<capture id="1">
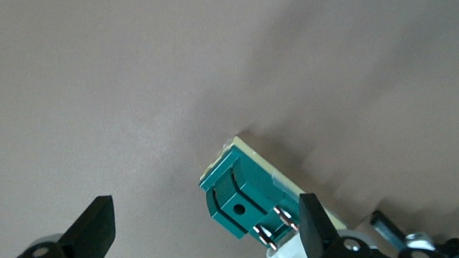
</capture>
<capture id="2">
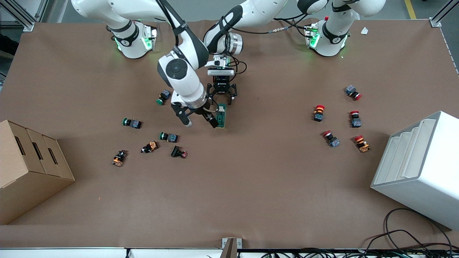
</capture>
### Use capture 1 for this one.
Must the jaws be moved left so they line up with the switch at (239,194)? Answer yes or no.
No

